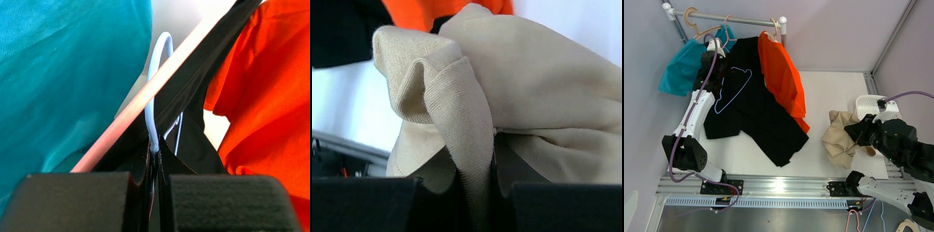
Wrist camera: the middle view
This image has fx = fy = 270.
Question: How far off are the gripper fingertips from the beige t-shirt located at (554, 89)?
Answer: 5 cm

